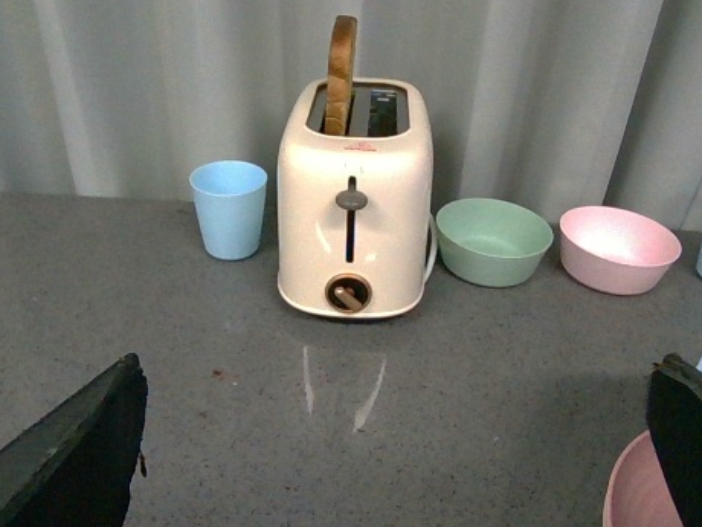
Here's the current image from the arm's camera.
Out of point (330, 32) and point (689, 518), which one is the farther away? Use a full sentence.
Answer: Of point (330, 32) and point (689, 518), the one farther from the camera is point (330, 32).
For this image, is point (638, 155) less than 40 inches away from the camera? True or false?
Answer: True.
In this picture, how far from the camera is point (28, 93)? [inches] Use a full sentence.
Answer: The range from the camera to point (28, 93) is 27.5 inches.
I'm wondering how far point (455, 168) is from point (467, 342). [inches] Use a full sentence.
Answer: The 3D distance between point (467, 342) and point (455, 168) comes to 9.9 inches.
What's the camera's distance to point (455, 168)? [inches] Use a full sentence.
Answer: The distance from the camera to point (455, 168) is 28.3 inches.
